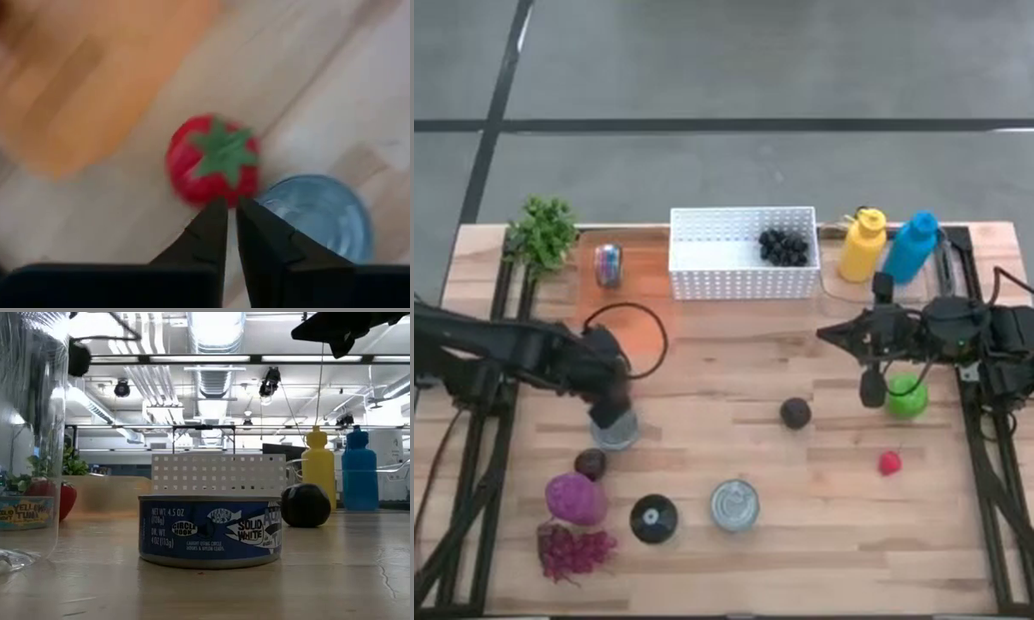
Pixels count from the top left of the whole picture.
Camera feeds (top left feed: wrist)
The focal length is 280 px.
how far between the red toy tomato at (211, 160) and the silver can at (323, 213)
Report lengths in inches. A rough figure will do.

about 3in

From the camera's point of view, is the spot at (352, 89) more than 6in away?

yes

Tell me the distance from the viewpoint to the silver can at (323, 213). Report lengths in inches. A rough figure will do.

about 7in

Find the distance between the red toy tomato at (211, 160) and the camera. Report lengths in inches. A rough figure will do.

about 6in

Range to the spot at (118, 67) (inches)? A rough figure will do.

about 9in

